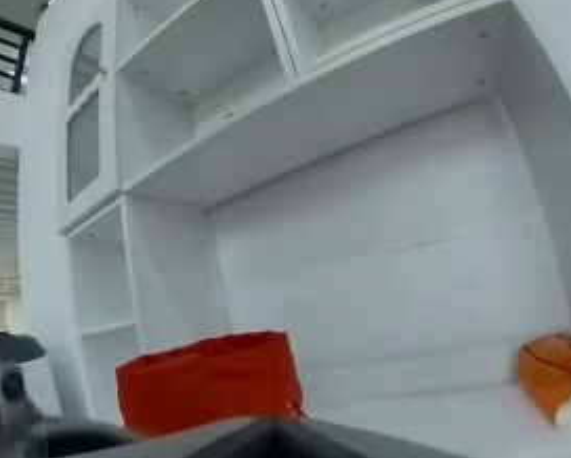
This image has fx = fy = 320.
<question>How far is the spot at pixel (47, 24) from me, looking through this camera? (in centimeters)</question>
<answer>Maybe 181.4 cm.</answer>
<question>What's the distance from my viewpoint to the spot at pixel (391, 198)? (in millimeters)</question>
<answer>542 mm from the camera.</answer>
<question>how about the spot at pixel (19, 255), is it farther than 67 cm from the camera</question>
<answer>Yes.</answer>
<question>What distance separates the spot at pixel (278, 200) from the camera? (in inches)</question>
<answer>The camera is 25.9 in from the spot at pixel (278, 200).</answer>
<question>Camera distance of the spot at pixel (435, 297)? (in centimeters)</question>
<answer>I'd say 48.5 cm.</answer>
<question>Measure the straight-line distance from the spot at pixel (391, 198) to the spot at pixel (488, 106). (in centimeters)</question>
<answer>Somewhere around 23.1 cm.</answer>
